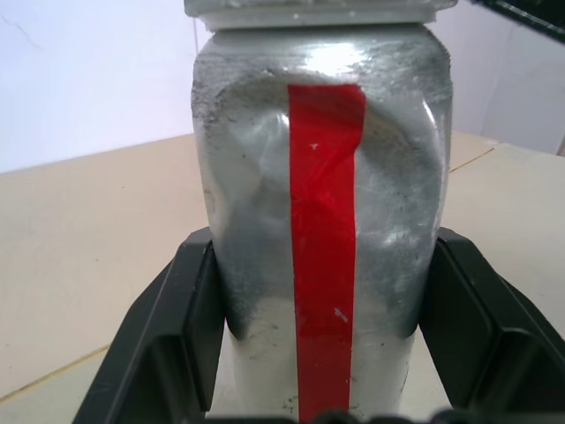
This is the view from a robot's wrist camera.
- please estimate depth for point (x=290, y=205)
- approx. 6.1 centimetres
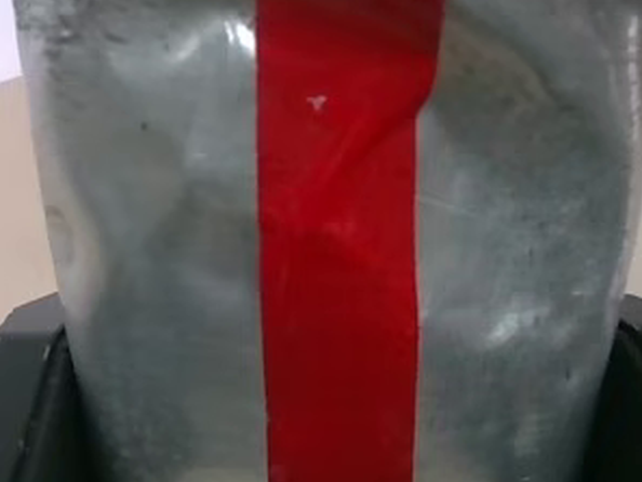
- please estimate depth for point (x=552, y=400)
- approx. 7.2 centimetres
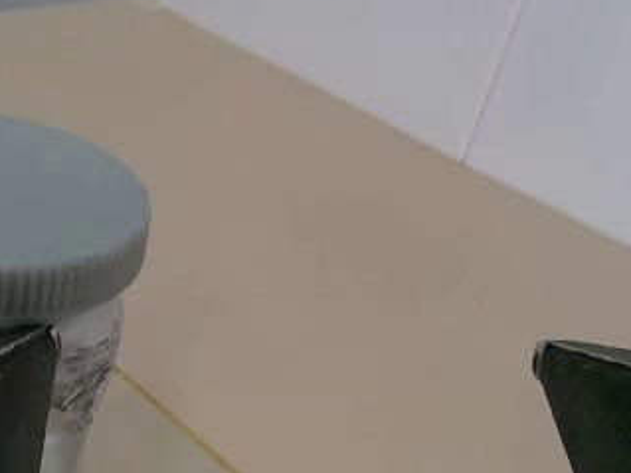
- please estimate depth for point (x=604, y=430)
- approx. 8.9 centimetres
